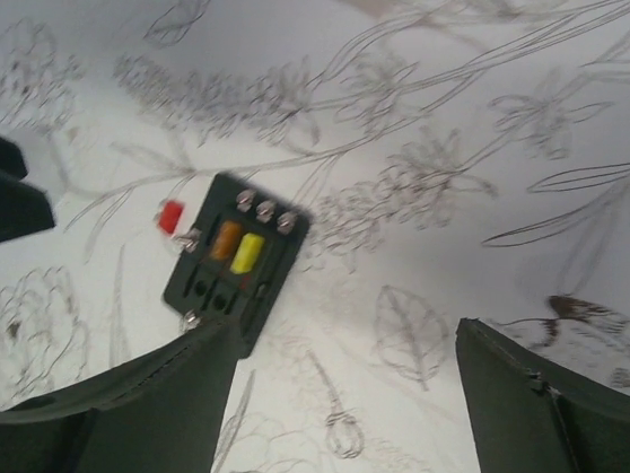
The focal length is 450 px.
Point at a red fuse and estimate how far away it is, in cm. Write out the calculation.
Location: (173, 208)
Opposite edges: (164, 230), (176, 201)
Size in the image = √((176 − 164)² + (230 − 201)²) = 31 px
Physical size ≈ 2.0 cm
Distance = focal length × physical size ÷ size in the image = 450 × 2.0 ÷ 31 = 29.0 cm
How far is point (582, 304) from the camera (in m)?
0.177
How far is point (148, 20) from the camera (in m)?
0.297
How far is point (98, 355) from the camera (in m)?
0.294
